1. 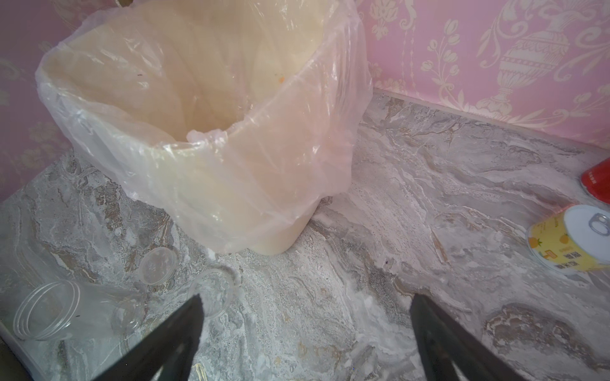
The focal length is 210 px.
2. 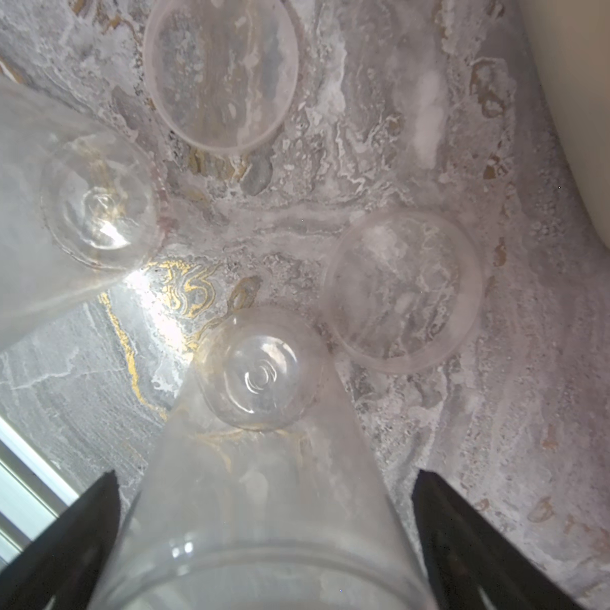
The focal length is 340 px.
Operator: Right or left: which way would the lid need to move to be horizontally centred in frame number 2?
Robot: Left.
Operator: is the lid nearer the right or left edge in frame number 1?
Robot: Left.
